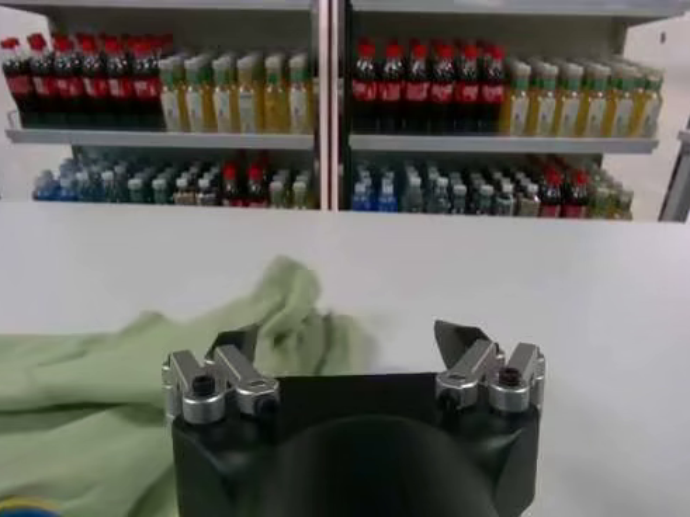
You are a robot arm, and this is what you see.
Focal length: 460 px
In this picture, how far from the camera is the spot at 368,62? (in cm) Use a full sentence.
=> In this image, the depth of the spot at 368,62 is roughly 125.1cm.
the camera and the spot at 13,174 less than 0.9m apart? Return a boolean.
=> False
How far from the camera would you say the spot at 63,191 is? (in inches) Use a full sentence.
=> From the viewpoint of this photo, the spot at 63,191 is 55.5in away.
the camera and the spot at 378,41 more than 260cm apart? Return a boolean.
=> False
